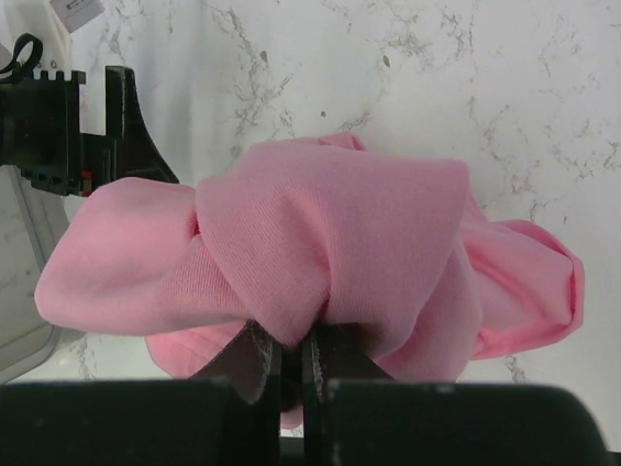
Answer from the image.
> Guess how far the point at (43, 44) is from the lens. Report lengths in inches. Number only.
12.0
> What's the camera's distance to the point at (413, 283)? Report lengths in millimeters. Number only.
112
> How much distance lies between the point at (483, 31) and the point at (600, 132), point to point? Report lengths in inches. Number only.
5.6
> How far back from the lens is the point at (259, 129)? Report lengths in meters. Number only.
0.445
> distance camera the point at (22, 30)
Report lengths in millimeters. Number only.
306
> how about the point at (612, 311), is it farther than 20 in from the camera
no
